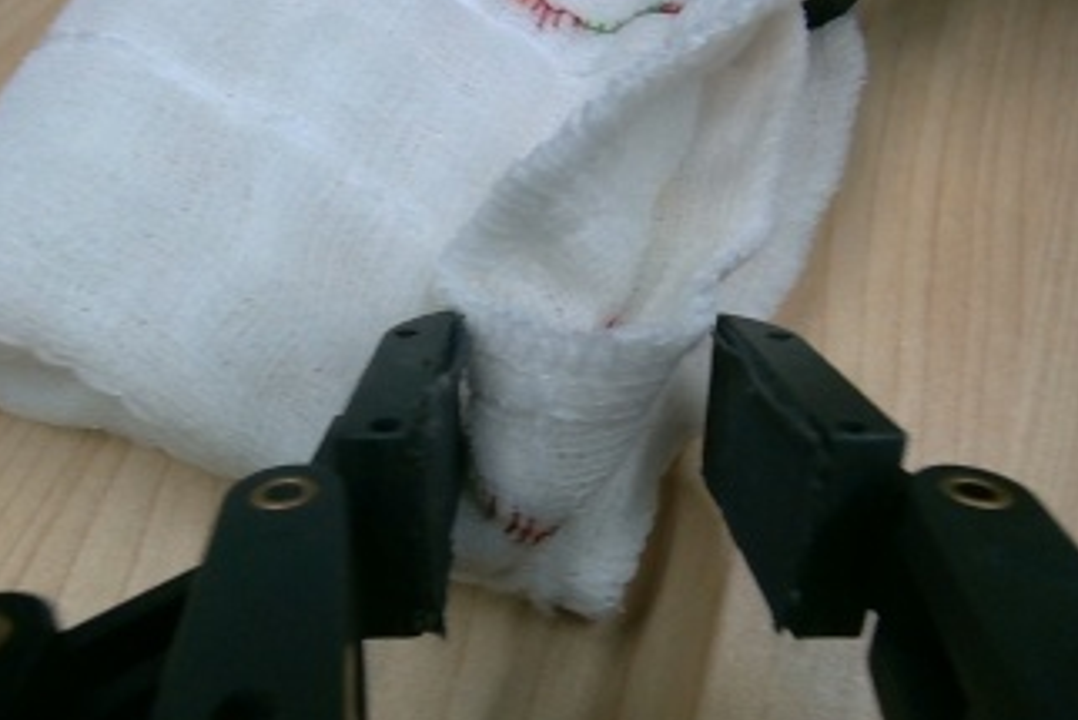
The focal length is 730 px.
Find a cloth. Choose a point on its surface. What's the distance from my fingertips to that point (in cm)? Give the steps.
Where the fingertips would meet: at (601, 437), depth ≈ 11.2 cm
Cloth: at (262, 172), depth ≈ 10.2 cm
Ahead = object depth − fingertip depth = 10.2 − 11.2 = -1.0 cm
Right of the fingertips ≈ -4.9 cm
Down from the fingertips ≈ -3.8 cm
Straight-line distance = √(ahead² + right² + down²) = √((-1.0)² + (-4.9)² + (-3.8)²) = 6.3 cm
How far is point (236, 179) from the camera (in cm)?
10.0
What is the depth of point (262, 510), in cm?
6.8
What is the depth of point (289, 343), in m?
0.096
